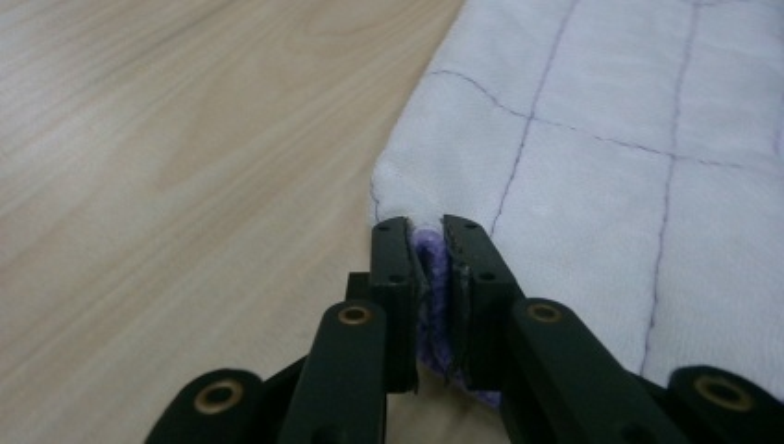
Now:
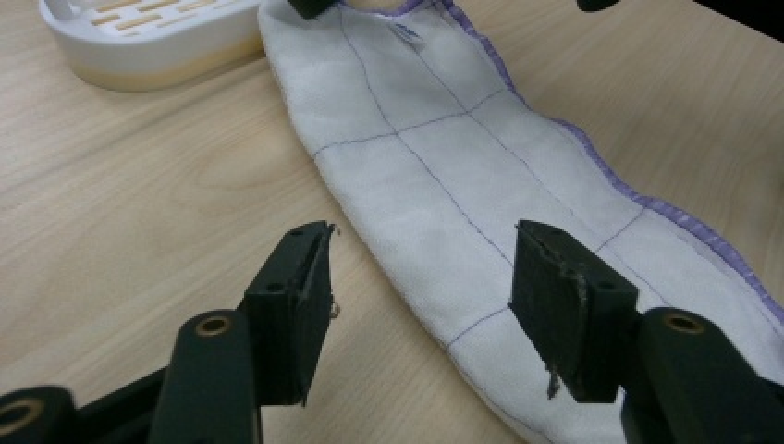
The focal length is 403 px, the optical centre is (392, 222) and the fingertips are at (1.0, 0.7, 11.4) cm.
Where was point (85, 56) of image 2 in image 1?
out of view
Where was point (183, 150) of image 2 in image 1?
[287, 7]
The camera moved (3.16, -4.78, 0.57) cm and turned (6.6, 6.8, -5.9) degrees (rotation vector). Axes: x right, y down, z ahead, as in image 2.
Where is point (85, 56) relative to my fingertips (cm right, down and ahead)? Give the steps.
In image 1: out of view, so can't triangulate
Estimated depth: about 17.0 cm
Right of the camera: about -13.1 cm
Down from the camera: about -7.1 cm
From the fingertips = (right, down, depth) - fingertips = (-13.1, -7.1, 17.0) - (1.0, 0.7, 11.4) = (-14.1, -7.8, 5.6) cm
Would closing now pinch that exact spot? no
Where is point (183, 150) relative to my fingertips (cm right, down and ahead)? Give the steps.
In image 1: (287, 7)
Lens distortion: small
Without the rotation = (287, 7) rotated by (-6.6, -6.8, 5.9) degrees = (262, 46)
Shift in y = 46 - 150 = -104 px
Pixels from centre = 46 - 222 = -176 px
Depth = (focal length * move down - pixels from centre * move ahead) / shift = (403 * (-4.78) - (-176) * 0.57) / (-104) = (-1926.34 - (-100.32)) / (-104) = -1826.02 / (-104) = 17.6 cm
Right of the camera = (x - centre x) * depth / focal length = (183 - 392) * 17.6 / 403 = -9.1 cm
Down from the camera = (y - centre y) * depth / focal length = (150 - 222) * 17.6 / 403 = -3.1 cm
From the fingertips = (right, down, depth) - fingertips = (-9.1, -3.1, 17.6) - (1.0, 0.7, 11.4) = (-10.1, -3.8, 6.2) cm
Would closing now pinch that exact spot? no
